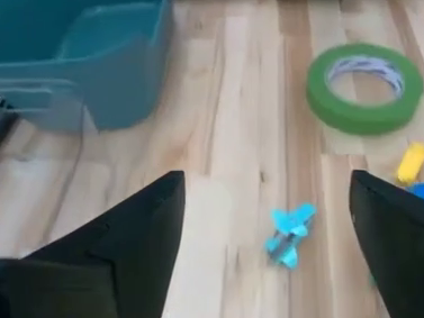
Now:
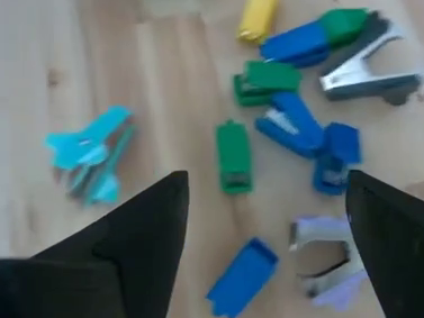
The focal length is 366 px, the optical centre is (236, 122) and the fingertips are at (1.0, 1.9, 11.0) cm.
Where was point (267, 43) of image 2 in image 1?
[413, 186]
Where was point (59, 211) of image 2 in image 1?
[255, 262]
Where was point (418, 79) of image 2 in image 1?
out of view
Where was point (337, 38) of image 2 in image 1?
out of view
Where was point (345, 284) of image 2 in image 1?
out of view
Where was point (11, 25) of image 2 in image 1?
[242, 138]
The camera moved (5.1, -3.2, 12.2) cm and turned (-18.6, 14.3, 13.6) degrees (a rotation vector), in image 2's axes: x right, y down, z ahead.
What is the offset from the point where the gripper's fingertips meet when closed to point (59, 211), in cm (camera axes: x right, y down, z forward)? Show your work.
Match in image 1: (255, 262)
Lens distortion: small
With the camera's turn undone = (255, 262) rotated by (18.6, -14.3, -13.6) degrees = (182, 141)
Shift in x = 182 - 59 = 123 px
Pixels from centre = 182 - 236 = -54 px
Depth = (focal length * move right - pixels from centre * move ahead) / shift = (366 * 5.1 - (-54) * 12.2) / 123 = (1866.6 - (-658.8)) / 123 = 2525.4 / 123 = 20.5 cm
Right of the camera ~ -10.1 cm
Down from the camera ~ 5.1 cm
From the fingertips = (right, down, depth) - fingertips = (-10.1, 5.1, 20.5) - (1.0, 1.9, 11.0) = (-11.1, 3.2, 9.5) cm
Between the fingers? no
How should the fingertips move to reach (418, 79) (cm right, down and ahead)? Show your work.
Match in image 1: out of view, so can't triangulate
Depth by eye ~ 20.6 cm
Right of the camera ~ 10.4 cm
Down from the camera ~ -2.5 cm
From the fingertips = (right, down, depth) - fingertips = (10.4, -2.5, 20.6) - (1.0, 1.9, 11.0) = (9.4, -4.4, 9.6) cm
Between the fingers? no
